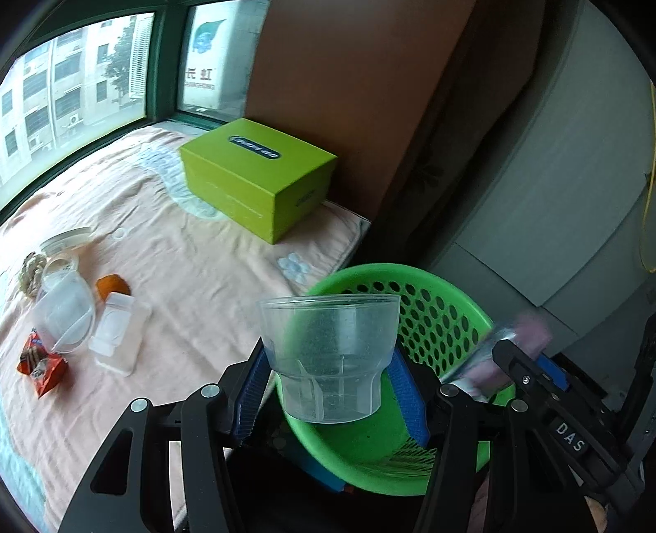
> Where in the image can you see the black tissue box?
not in view
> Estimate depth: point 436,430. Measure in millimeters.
58
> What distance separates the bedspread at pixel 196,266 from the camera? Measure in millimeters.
286
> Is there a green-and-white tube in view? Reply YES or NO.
NO
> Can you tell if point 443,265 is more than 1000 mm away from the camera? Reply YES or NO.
NO
